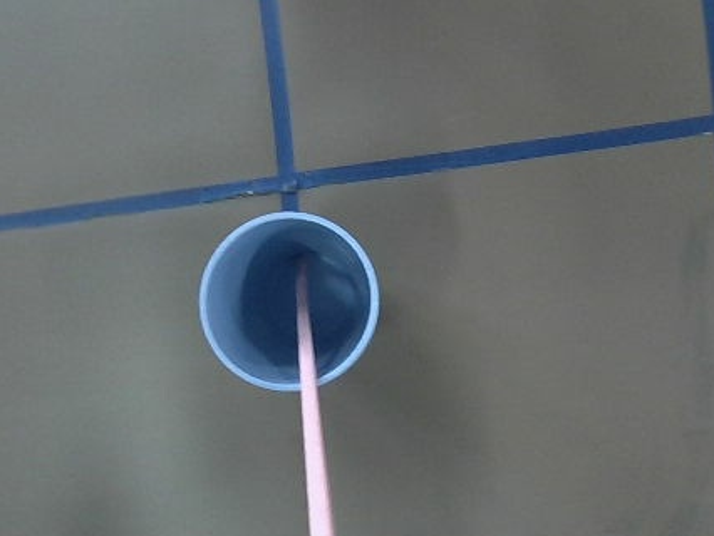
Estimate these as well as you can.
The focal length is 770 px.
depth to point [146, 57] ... 17.7 inches
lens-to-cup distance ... 17.4 inches
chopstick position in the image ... [314, 456]
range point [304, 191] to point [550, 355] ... 6.6 inches
